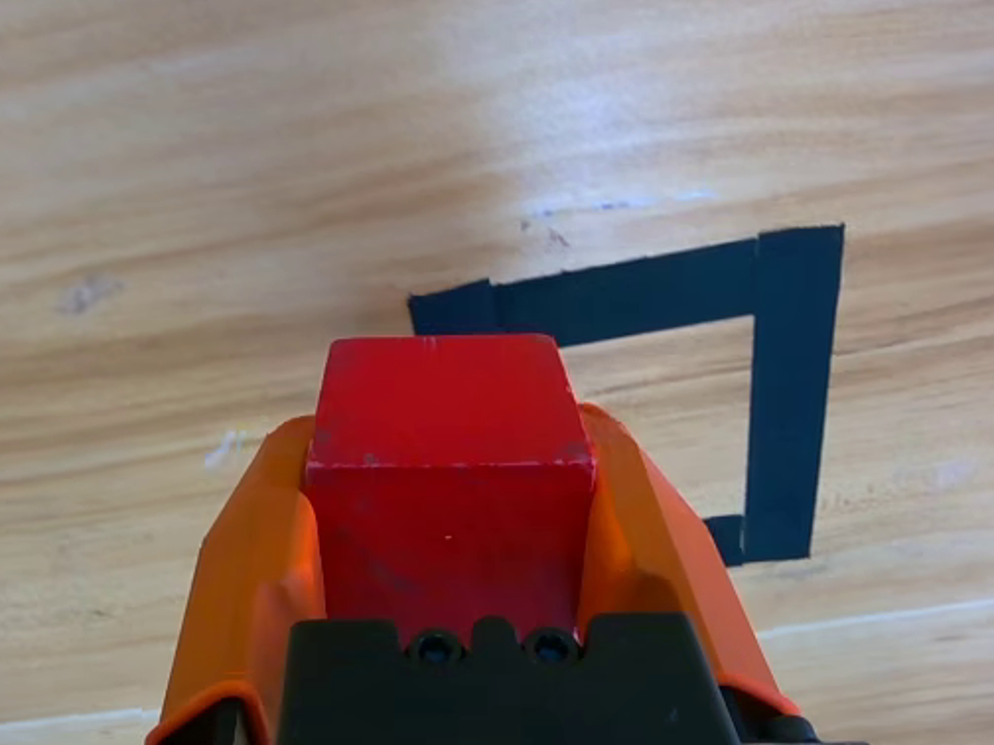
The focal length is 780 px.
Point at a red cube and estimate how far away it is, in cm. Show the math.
Location: (448, 468)
Edges: (306, 491), (594, 483)
Apparent size = √((594 - 306)² + (491 - 483)²) = 288 px
Actual size ≈ 4.0 cm
Depth = focal length × actual size / apparent size = 780 × 4.0 / 288 = 10.8 cm
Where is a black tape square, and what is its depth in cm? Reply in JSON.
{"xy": [787, 393], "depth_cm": 20.1}
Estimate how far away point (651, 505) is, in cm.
10.5
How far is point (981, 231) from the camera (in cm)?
17.9
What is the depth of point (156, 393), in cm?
20.2
